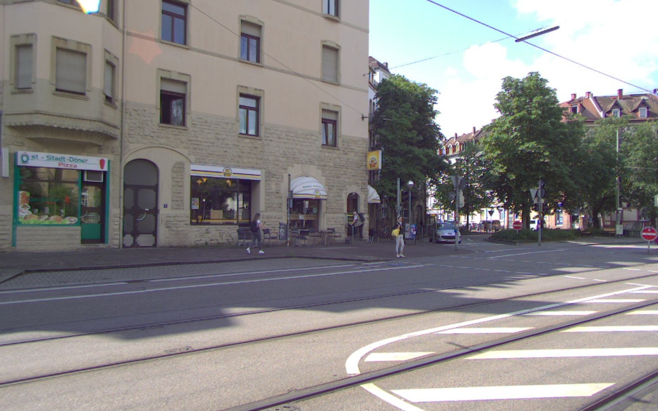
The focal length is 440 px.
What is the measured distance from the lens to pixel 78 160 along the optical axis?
15898 mm

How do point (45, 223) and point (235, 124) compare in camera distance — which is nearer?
point (45, 223)

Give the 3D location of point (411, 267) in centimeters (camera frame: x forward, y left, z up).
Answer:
(1377, -254, -185)

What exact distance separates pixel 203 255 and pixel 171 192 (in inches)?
177

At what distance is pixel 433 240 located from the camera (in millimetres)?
29096

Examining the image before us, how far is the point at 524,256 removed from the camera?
58.4 feet

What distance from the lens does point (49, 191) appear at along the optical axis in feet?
60.8

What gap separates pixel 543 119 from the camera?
36505mm

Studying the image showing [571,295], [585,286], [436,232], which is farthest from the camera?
[436,232]

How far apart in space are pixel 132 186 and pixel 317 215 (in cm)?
978

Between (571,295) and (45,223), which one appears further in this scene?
(45,223)

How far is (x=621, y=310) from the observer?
7.26m

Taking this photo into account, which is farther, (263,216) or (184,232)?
(263,216)

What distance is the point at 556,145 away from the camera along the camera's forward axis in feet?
131

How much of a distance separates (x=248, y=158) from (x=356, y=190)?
7142 millimetres

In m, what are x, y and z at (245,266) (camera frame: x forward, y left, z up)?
(14.10, 2.74, -1.92)

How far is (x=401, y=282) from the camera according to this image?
10.1m

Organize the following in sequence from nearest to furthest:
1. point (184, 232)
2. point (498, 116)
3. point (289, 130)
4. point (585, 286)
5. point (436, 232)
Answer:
point (585, 286), point (184, 232), point (289, 130), point (436, 232), point (498, 116)

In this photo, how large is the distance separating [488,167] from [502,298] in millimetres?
31725

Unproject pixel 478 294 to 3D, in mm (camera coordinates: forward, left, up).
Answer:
(8479, -2797, -1619)

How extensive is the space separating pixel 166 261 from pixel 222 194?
12.1 m

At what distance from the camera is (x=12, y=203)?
14.6 m

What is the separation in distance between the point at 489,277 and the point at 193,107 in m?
14.1
